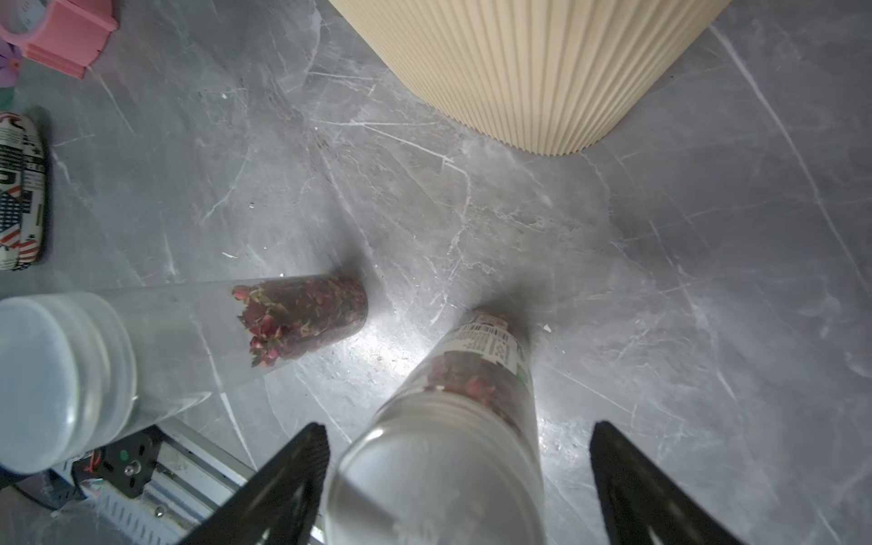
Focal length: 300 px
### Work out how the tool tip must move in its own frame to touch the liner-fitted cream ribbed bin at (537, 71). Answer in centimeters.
right by 3.3 cm, then up by 9.8 cm, then forward by 7.7 cm

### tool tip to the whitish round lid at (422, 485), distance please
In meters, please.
roughly 0.016 m

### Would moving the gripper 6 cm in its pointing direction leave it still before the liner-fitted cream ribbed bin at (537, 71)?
yes

